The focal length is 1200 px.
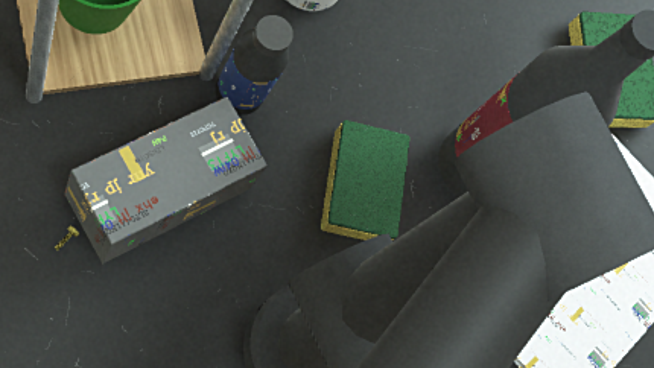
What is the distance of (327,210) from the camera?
1020 millimetres

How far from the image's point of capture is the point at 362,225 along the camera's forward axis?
1014mm

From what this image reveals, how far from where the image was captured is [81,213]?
955 millimetres

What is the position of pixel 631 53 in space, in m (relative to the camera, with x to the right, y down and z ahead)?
(0.208, -0.089, 0.825)

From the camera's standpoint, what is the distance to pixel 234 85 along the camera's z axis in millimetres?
993

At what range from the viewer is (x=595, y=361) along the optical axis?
1056 mm

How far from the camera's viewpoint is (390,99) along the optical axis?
42.85 inches

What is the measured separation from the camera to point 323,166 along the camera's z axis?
1051 millimetres

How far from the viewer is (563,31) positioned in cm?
116.3

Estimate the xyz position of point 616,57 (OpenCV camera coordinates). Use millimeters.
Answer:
(201, -89, 839)

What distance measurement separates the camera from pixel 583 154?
0.598 metres

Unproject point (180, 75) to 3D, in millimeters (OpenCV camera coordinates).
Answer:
(-128, -94, 1033)
